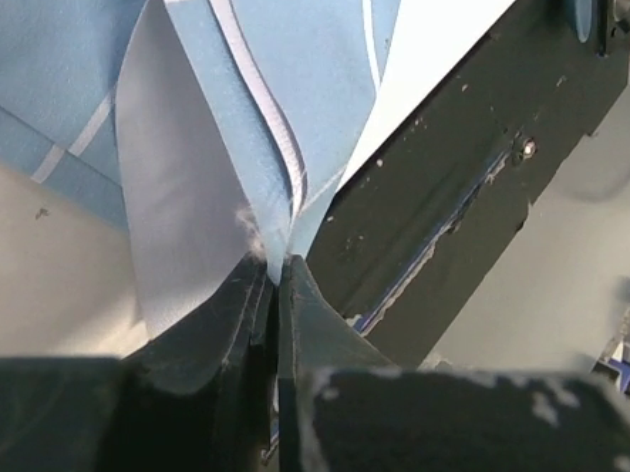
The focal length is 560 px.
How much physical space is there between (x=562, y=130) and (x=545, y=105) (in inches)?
1.44

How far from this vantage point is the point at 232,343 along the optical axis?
0.279ft

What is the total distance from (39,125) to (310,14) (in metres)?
0.077

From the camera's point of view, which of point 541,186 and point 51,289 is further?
point 541,186

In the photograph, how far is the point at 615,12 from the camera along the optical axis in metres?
0.300

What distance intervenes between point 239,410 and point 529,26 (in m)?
0.249

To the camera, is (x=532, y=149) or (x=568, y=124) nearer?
(x=532, y=149)

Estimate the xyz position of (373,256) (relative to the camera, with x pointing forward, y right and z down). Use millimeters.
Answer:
(236, 24, 8)

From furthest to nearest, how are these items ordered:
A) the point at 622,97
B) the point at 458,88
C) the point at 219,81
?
the point at 622,97
the point at 458,88
the point at 219,81

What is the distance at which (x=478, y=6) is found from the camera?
224 mm

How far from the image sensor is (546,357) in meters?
0.499

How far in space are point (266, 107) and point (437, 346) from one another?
0.699 feet

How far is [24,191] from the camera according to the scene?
0.125 m

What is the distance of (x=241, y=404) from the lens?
0.072 metres

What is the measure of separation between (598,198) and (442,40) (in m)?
0.280

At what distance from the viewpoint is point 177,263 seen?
0.504 ft

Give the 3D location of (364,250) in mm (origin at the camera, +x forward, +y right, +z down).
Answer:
(230, 20, 6)

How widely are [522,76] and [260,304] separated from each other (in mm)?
220

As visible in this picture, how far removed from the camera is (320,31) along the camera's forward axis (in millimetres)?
155

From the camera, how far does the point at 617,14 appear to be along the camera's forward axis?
11.96 inches

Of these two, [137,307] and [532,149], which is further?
[532,149]

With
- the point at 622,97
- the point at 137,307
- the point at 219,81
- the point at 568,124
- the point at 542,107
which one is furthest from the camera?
the point at 622,97

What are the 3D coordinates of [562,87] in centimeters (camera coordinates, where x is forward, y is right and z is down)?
(30.7, 13.7, -8.3)
